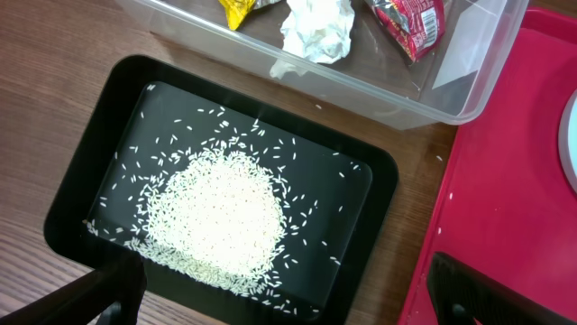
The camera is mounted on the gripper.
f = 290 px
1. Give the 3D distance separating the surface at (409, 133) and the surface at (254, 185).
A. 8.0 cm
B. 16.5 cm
B
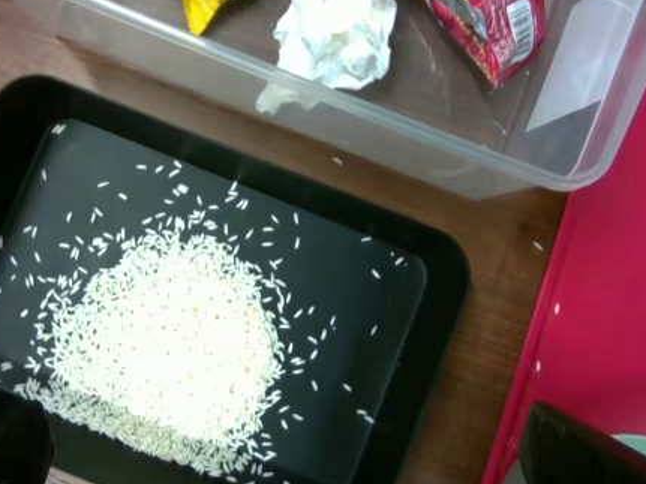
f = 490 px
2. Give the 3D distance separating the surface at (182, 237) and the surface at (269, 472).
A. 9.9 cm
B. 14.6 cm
B
